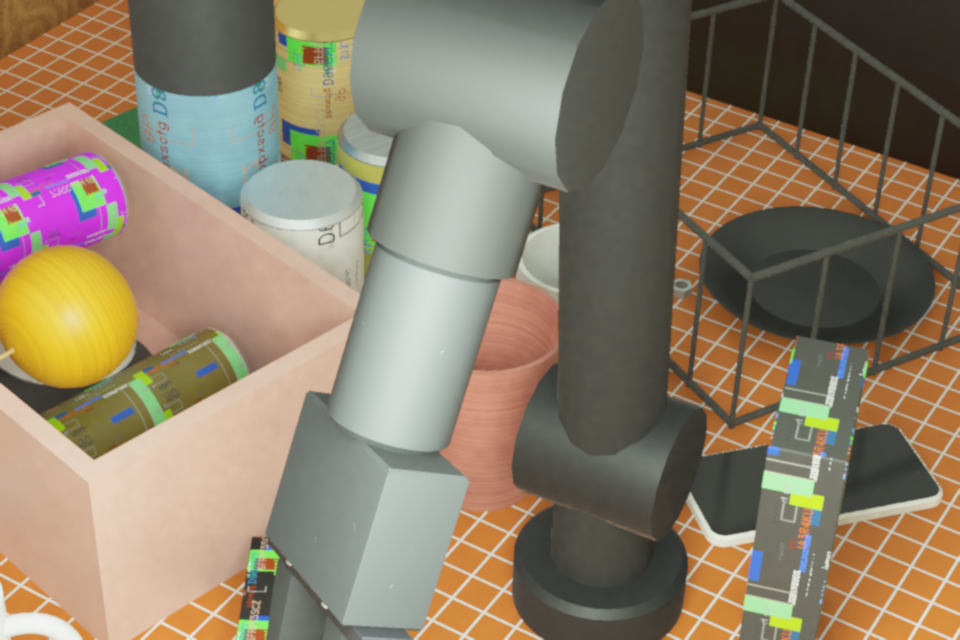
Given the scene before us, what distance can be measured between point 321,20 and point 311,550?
0.70m

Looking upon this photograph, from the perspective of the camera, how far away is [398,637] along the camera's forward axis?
690 mm

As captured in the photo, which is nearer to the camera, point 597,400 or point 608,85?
point 608,85

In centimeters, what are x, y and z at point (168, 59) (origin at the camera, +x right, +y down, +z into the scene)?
(-18.6, -15.5, 116.7)

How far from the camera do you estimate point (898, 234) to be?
3.819 ft

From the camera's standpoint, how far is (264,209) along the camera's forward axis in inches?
45.86

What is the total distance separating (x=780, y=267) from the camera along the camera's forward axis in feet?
3.69

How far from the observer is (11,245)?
111.0cm

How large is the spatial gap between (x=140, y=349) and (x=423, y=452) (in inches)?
22.22

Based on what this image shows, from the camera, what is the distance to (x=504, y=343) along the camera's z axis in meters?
1.13

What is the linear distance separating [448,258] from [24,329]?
43.0cm

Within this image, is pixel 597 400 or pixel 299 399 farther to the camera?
pixel 299 399

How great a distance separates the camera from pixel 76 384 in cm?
105.1

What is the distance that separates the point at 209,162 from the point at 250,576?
0.29 metres

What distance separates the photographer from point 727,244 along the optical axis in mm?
1316

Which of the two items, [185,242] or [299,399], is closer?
[299,399]

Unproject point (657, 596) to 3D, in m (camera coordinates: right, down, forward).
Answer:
(0.093, 0.145, 1.024)

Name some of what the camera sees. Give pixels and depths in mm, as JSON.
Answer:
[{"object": "nut", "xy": [682, 288], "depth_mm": 1297}, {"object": "box", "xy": [803, 490], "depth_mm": 920}]
